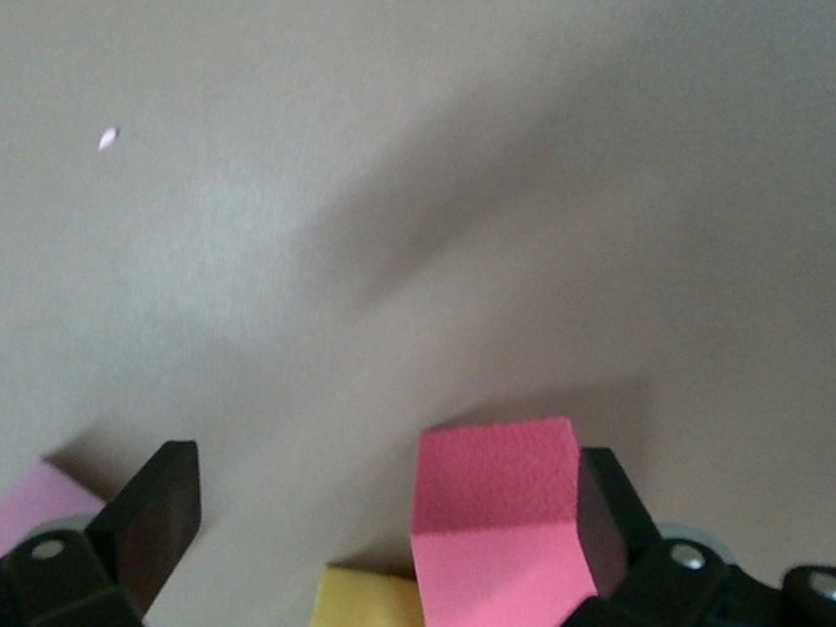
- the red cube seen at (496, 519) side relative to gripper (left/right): right
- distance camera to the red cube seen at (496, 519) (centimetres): 20.2
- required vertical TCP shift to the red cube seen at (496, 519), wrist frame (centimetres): 3.0 down
